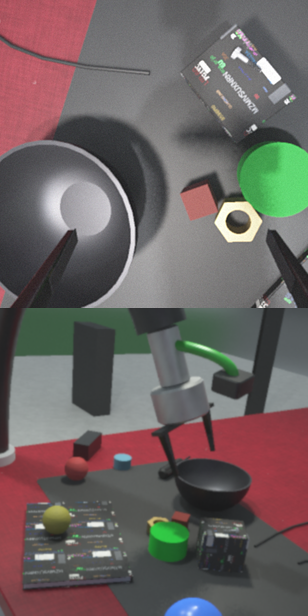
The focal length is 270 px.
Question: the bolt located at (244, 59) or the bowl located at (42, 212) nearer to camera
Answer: bolt

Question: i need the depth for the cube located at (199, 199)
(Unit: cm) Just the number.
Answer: 21.0

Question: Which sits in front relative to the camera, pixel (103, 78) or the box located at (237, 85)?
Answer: box located at (237, 85)

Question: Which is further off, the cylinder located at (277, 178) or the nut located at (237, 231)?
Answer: nut

